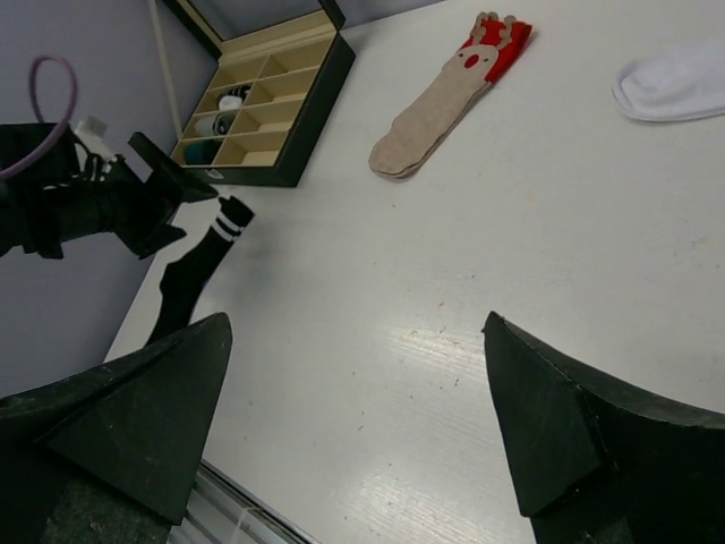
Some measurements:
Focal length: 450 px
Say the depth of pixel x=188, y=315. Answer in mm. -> 684 millimetres
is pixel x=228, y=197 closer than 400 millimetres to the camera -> no
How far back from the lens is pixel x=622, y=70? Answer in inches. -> 16.3 inches
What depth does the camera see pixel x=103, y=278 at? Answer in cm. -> 78.8 centimetres
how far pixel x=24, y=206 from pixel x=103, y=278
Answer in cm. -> 40.7 centimetres
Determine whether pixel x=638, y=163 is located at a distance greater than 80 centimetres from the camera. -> no
